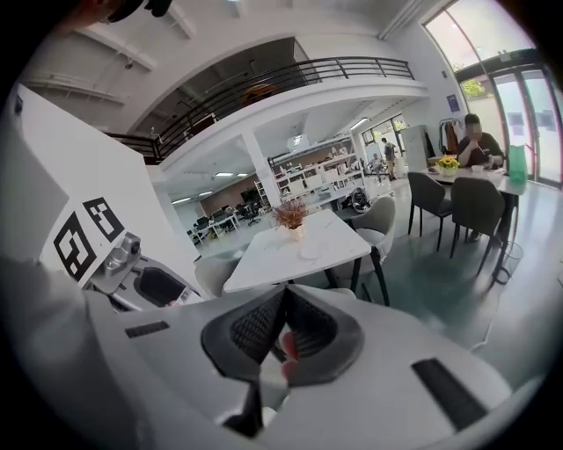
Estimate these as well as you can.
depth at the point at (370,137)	4040 millimetres
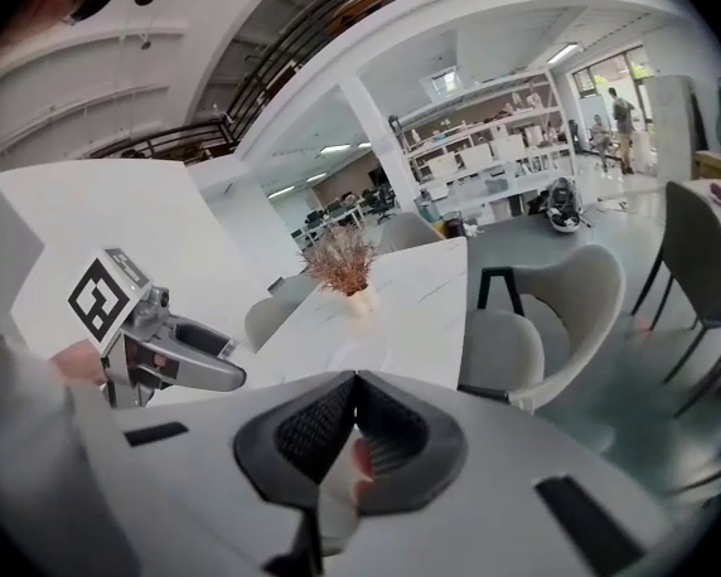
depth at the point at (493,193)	1855 millimetres
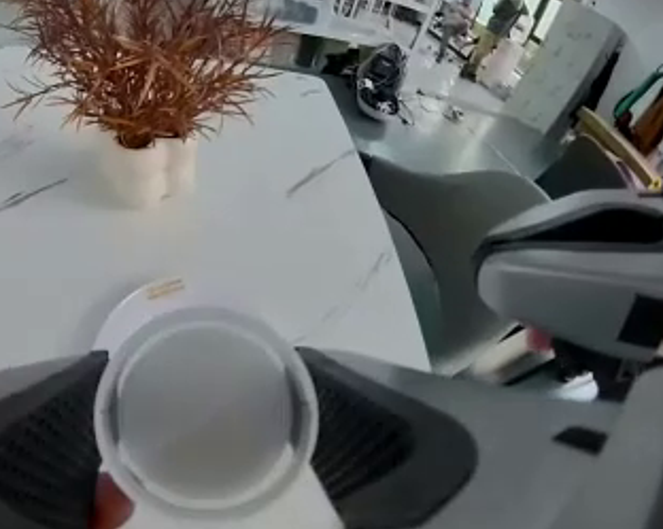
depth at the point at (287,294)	300 millimetres
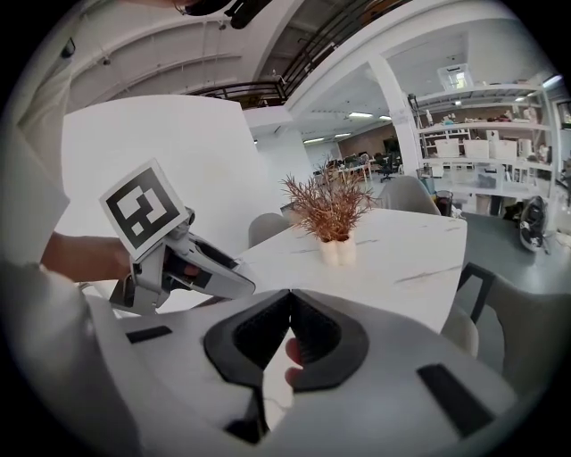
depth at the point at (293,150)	4142 millimetres
